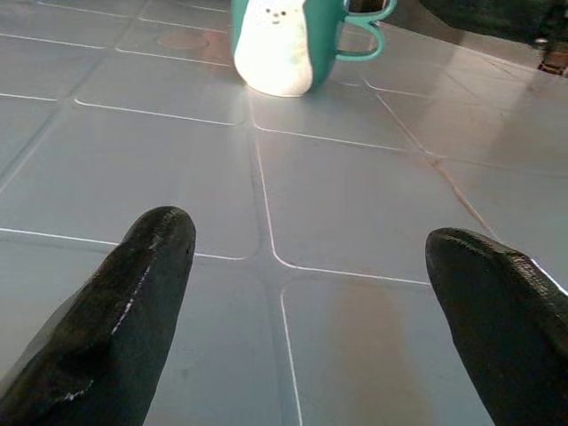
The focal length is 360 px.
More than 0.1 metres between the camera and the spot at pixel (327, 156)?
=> Yep
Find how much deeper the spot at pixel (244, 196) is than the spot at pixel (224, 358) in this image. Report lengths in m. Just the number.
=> 0.063
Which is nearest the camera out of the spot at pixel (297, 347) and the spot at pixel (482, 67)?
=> spot at pixel (297, 347)
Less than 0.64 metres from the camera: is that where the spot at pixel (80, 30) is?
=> Yep
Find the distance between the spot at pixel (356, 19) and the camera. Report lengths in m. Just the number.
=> 0.237
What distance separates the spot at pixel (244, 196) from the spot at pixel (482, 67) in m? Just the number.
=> 0.418
